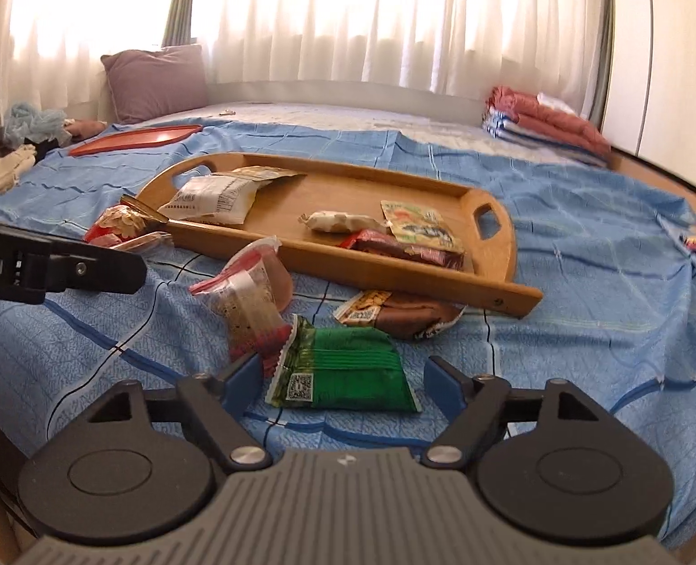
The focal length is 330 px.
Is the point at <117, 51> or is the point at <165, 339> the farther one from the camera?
The point at <117, 51>
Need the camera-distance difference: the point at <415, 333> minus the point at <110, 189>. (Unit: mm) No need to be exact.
Approximately -169 mm
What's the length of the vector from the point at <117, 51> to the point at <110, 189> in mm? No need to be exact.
Approximately 1384 mm
